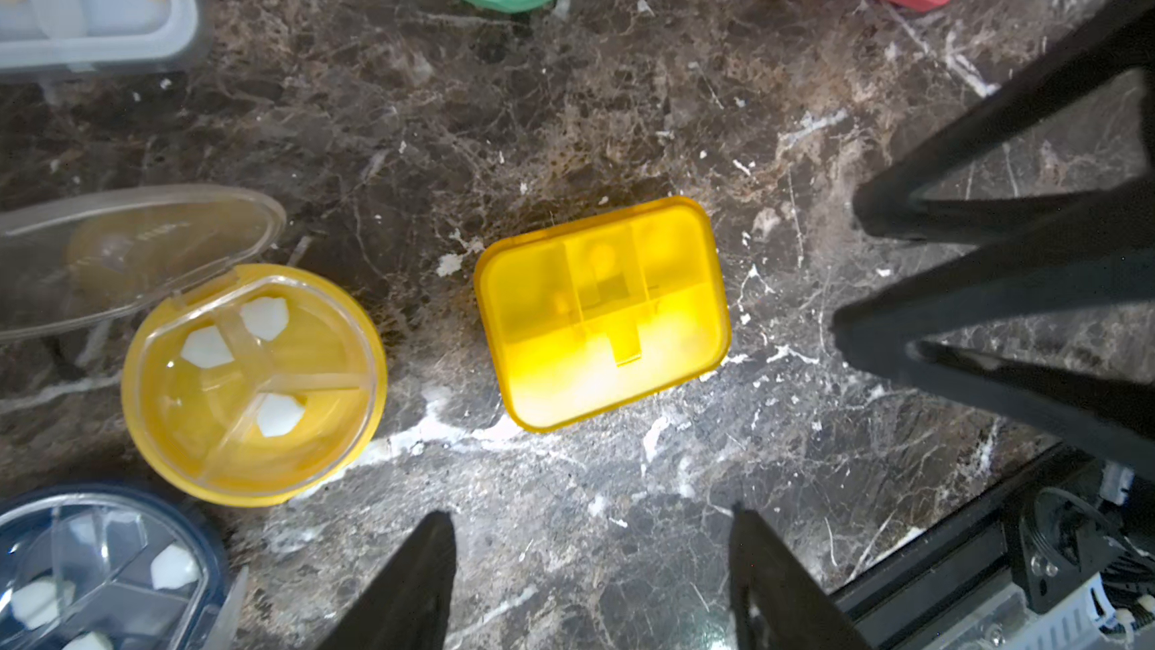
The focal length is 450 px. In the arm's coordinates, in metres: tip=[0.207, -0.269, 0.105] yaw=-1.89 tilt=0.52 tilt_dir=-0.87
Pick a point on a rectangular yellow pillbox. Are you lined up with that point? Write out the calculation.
Rectangular yellow pillbox: pixel (601, 295)
Spot straight below the gripper: (530, 420)
Offset right in the picture ~ 0.028 m
Offset up in the picture ~ 0.044 m
Picture right, in the arm's axes = (cos(yaw), sin(yaw)) = (cos(-1.89), sin(-1.89)) = (-0.314, -0.949)
Picture up, in the arm's axes = (-sin(yaw), cos(yaw)) = (0.949, -0.314)
Move = offset right * picture right + offset up * picture up = 0.028 * (-0.314, -0.949) + 0.044 * (0.949, -0.314) = (0.033, -0.040) m
Goal = tip + move = (0.207, -0.269) + (0.033, -0.040) = (0.240, -0.309) m
Distance to move = sqrt(0.033**2 + (-0.040)**2) = 0.052 m
Lined up (within 0.02 m)? 0.052 >= 0.02, so no
